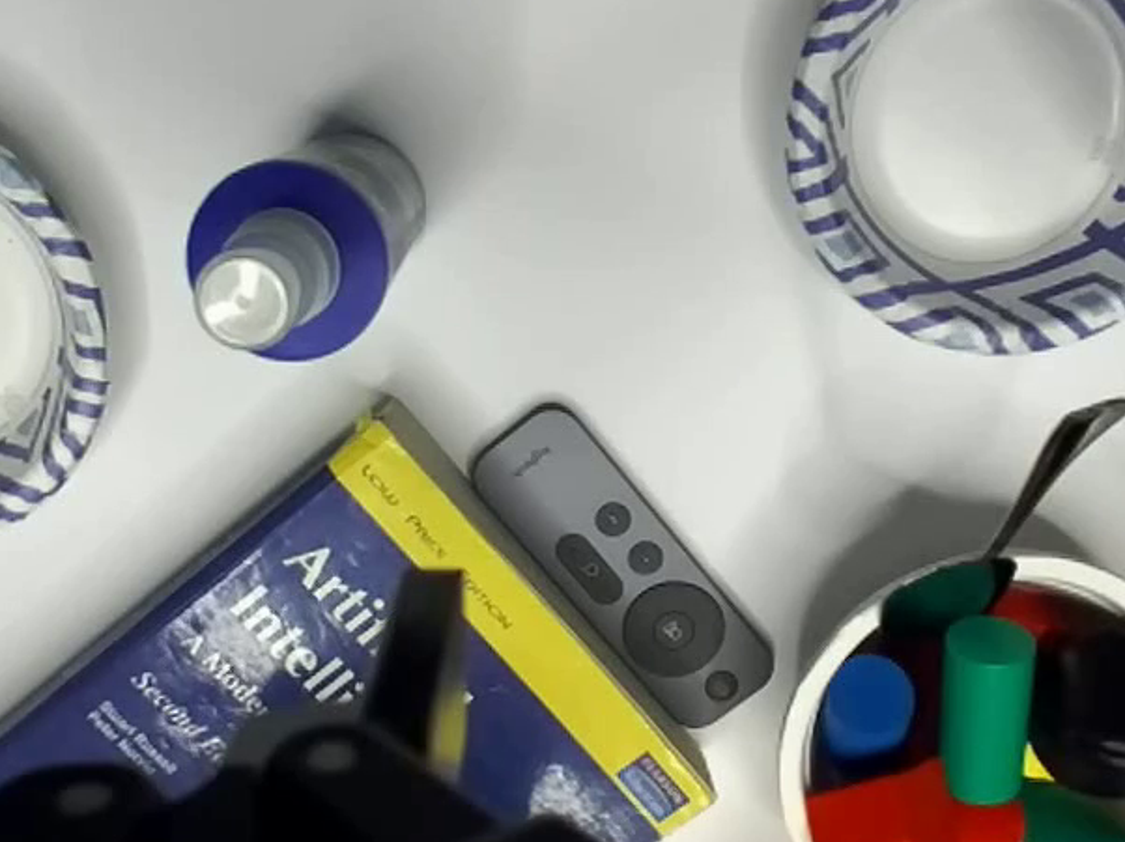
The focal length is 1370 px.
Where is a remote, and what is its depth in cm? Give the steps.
Location: (548, 477)
Edge pixels: (507, 432), (738, 701)
Span in pixels = √((738 − 507)² + (701 − 432)²) = 355 px
Physical span ≈ 13.9 cm
Depth = focal length × physical span ÷ span in pixels = 1370 × 13.9 ÷ 355 = 53.6 cm
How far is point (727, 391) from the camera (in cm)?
50.0
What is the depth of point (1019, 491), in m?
0.52
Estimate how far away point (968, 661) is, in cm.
45.5
